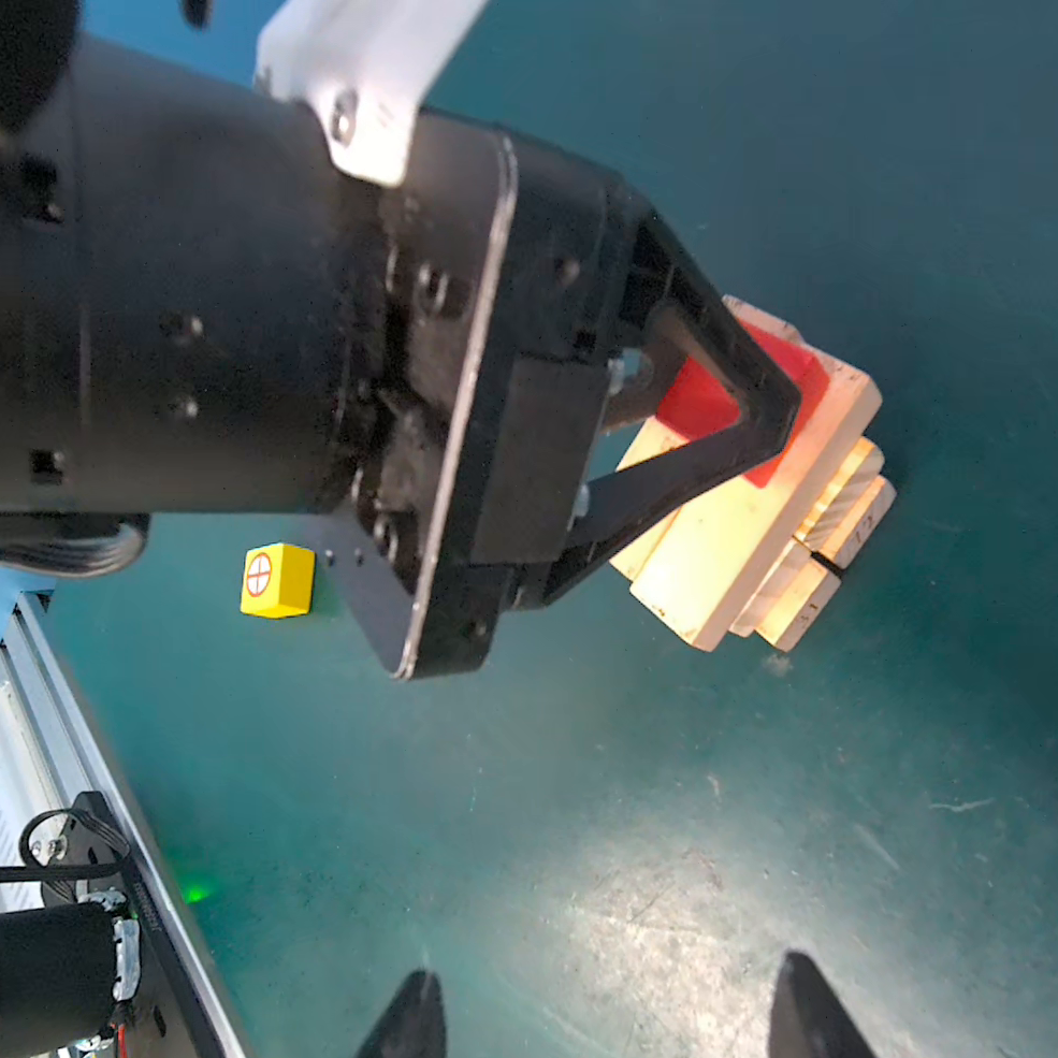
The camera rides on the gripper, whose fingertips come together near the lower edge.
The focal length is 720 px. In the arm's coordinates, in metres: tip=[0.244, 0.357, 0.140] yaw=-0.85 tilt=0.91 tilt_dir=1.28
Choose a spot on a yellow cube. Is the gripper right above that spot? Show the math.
Yellow cube: at (281, 566)
Where the gripper would land: (833, 899)
Gap right in the picture ≈ -0.238 m
Gap up in the picture ≈ 0.124 m
Picture right, in the arm's axes = (cos(yaw), sin(yaw)) = (cos(-0.85), sin(-0.85)) = (0.660, -0.751)
Picture up, in the arm's axes = (-sin(yaw), cos(yaw)) = (0.751, 0.660)
Move = gap right × picture right + gap up × picture up = -0.238 × (0.660, -0.751) + 0.124 × (0.751, 0.660) = (-0.064, 0.261) m
Target = tip + move = (0.244, 0.357) + (-0.064, 0.261) = (0.180, 0.618) m
Length of the move = √((-0.064)² + 0.261²) = 0.269 m
Lined up (within 0.02 m)? 0.269 ≥ 0.02, so no
